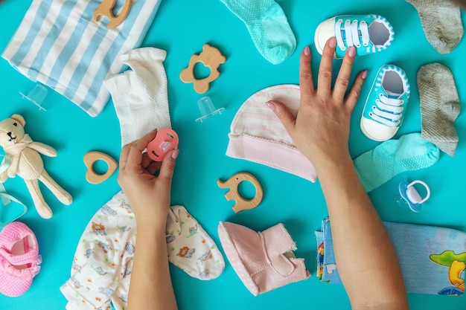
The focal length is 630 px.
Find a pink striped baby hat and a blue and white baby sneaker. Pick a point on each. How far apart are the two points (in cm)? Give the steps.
Pink striped baby hat: pixel (269, 133), depth ≈ 93.7 cm
Blue and white baby sneaker: pixel (355, 33), depth ≈ 88.2 cm
Offset in the image plane ≈ 18.1 cm
Depth offset = 93.7 − 88.2 = 5.5 cm
Straight-line distance = √(offset in the image plane² + depth offset²) = √(18.1² + 5.5²) = 18.9 cm
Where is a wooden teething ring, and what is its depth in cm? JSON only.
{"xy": [208, 62], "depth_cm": 92.7}
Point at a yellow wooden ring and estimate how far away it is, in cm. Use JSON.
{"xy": [237, 195], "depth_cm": 92.6}
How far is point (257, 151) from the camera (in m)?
0.933
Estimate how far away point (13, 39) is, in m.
0.931
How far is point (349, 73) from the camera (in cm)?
89.0
